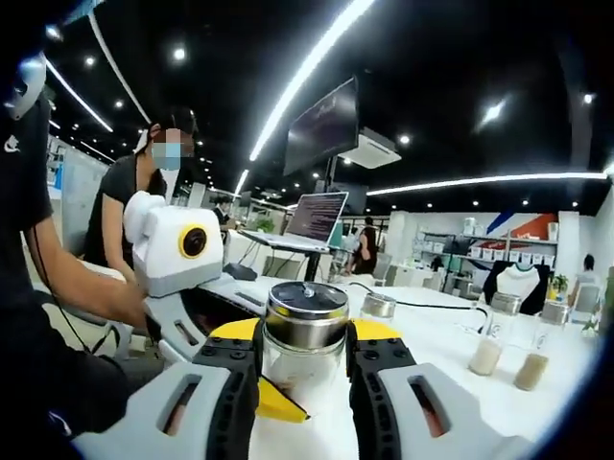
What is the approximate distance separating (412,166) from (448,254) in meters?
1.939

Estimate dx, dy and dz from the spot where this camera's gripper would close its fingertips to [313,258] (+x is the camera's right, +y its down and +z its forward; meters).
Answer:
(0.025, 0.074, 0.791)

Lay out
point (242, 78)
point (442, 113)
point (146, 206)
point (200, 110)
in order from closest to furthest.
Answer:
point (146, 206) < point (442, 113) < point (242, 78) < point (200, 110)

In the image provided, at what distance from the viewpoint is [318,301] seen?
9.9 cm

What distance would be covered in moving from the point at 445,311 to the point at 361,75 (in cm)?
258.5

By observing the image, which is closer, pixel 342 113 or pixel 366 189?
pixel 342 113

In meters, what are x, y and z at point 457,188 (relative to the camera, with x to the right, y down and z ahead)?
(3.635, -0.997, 3.778)

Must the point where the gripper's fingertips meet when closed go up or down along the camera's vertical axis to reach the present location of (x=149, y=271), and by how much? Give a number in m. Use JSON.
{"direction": "up", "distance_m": 0.027}

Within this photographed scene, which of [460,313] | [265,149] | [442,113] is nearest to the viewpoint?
[460,313]

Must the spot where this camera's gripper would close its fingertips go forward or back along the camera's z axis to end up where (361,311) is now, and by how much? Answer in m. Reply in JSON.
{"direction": "forward", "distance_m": 0.119}

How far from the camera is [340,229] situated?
201.2 centimetres

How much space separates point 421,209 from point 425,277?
2.724 meters

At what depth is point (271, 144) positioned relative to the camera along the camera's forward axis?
13.866ft

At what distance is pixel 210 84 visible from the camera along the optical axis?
7.816 feet

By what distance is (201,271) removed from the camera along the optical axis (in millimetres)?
146

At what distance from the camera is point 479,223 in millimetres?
3655

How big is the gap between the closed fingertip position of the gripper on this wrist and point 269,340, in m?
0.046

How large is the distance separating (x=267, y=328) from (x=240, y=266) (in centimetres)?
44.6

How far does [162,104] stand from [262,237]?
440.9cm

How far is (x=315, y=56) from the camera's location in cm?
135.4

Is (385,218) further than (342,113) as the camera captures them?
Yes

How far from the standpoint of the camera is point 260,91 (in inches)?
99.94

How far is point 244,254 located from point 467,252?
139.43 inches

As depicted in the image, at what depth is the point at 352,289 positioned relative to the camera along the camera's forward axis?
66.7 centimetres

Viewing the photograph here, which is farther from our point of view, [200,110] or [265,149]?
[265,149]

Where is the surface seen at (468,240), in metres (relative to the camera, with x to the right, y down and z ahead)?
(2.888, 0.180, 2.721)

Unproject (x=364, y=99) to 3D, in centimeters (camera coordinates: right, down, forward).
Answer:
(82.0, -182.5, 231.2)
